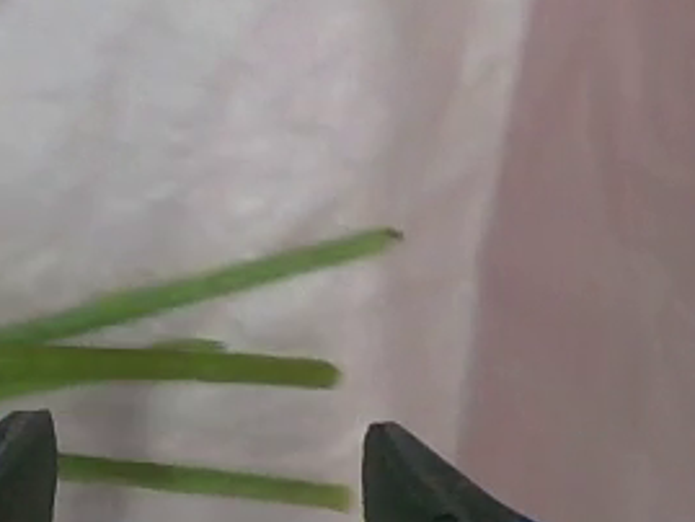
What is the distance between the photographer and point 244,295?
0.207 m

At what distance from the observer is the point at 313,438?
8.63 inches

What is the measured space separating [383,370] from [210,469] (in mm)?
43

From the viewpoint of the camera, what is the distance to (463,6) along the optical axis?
0.711 ft

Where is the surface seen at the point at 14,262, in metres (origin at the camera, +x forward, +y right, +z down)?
(0.186, -0.063, 0.000)

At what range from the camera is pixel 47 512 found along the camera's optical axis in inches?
5.60

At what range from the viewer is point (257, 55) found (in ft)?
0.657

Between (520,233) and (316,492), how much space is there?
7.2 centimetres

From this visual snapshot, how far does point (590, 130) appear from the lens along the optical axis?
0.233 metres

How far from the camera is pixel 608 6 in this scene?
0.230 metres

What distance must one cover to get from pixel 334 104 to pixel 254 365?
0.056 meters

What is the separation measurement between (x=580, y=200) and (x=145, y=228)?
99 mm

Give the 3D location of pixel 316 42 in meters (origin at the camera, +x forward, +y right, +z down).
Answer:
(0.205, -0.007, -0.043)

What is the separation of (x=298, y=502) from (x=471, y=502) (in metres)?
0.117

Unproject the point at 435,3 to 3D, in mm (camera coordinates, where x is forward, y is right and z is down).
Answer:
(214, 17, -52)

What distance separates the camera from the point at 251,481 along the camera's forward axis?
21.5cm

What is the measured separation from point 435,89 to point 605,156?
4.5 cm

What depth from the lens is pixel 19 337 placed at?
0.187 m
